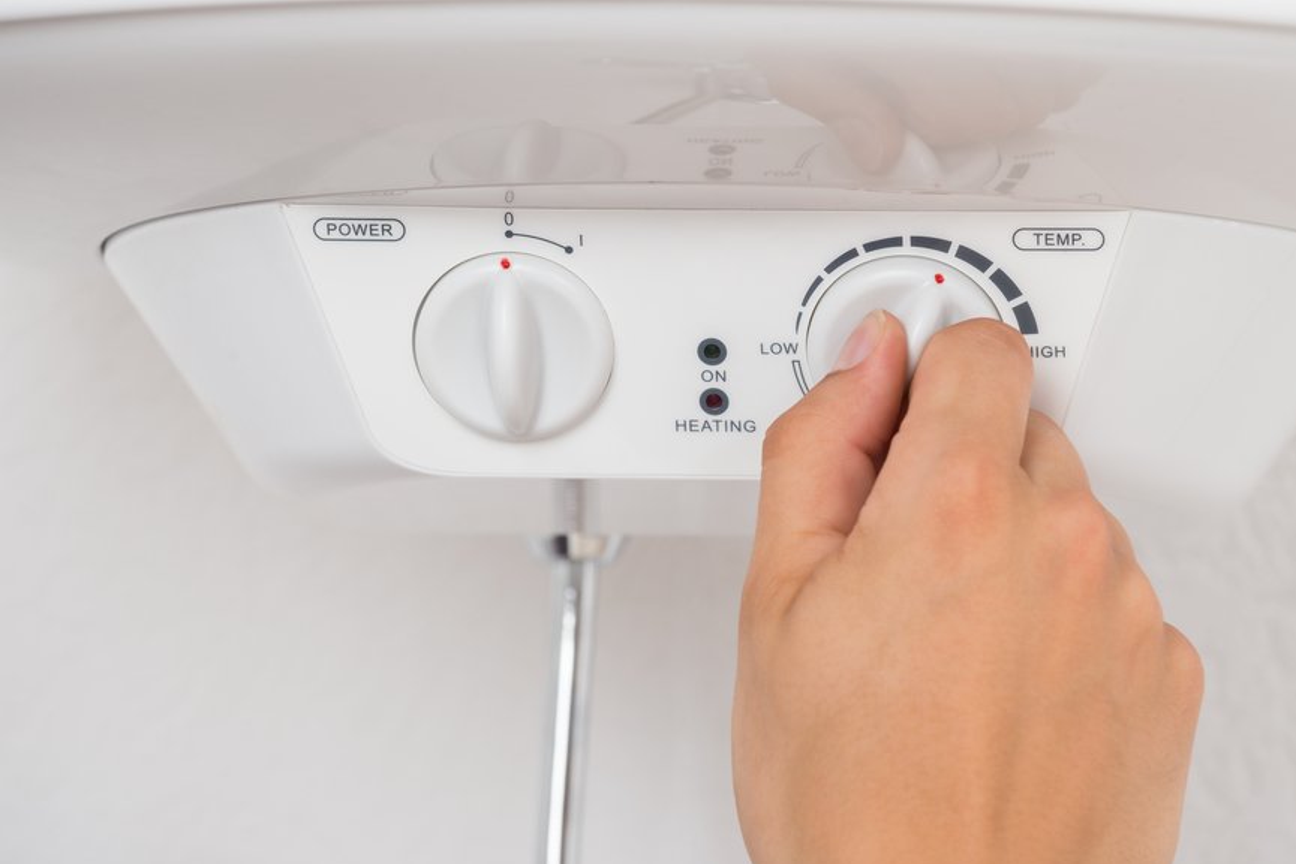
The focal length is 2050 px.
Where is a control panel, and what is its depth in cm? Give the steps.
Position in the image: (659, 324)
Edges: (336, 348), (1103, 288)
Size in pixels = sqrt((1103 - 336)^2 + (348 - 288)^2) = 769 px
Real size: about 16.5 cm
Depth = focal length * real size / size in pixels = 2050 * 16.5 / 769 = 44.0 cm
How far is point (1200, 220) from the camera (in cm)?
42.9
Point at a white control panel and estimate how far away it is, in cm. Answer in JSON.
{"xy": [716, 340], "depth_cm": 44.5}
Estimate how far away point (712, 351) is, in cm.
44.5
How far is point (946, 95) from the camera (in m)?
0.379
